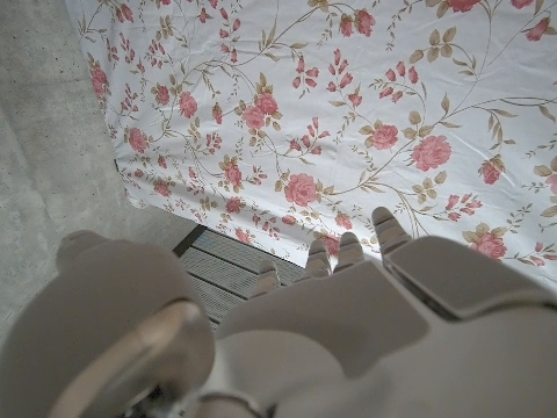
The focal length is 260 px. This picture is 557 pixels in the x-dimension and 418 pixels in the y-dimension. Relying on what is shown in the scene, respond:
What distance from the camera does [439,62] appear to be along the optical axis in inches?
18.17

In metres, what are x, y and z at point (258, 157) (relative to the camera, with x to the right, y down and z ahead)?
(-0.056, -0.124, 0.678)

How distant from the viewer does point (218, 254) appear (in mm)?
1759

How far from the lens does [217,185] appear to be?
2.528 ft

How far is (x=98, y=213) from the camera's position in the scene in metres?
1.10

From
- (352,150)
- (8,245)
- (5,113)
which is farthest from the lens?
(8,245)

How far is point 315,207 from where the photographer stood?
0.66 meters

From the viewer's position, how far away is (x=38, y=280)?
0.92 meters

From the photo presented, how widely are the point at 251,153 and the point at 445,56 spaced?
16.92 inches

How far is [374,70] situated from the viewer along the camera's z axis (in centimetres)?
50.3

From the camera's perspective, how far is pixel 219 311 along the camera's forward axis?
142.6 centimetres

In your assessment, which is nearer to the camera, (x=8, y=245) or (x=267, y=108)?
(x=267, y=108)

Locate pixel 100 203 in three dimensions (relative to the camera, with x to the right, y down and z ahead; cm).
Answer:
(-79.2, -2.1, 109.6)

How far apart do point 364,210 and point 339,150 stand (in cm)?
14.3

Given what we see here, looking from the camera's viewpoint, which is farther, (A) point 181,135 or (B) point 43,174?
(B) point 43,174

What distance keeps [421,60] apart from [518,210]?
1.017 feet

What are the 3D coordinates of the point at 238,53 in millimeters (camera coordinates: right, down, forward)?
(-93, -324, 591)

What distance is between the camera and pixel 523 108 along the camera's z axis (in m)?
0.45

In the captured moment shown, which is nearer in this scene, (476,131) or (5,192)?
(476,131)

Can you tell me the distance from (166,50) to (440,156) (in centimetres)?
68.1

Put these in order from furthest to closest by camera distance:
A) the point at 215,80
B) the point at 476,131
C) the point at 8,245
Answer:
the point at 8,245
the point at 215,80
the point at 476,131

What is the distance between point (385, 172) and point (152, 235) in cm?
136.6

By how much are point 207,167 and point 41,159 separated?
601mm
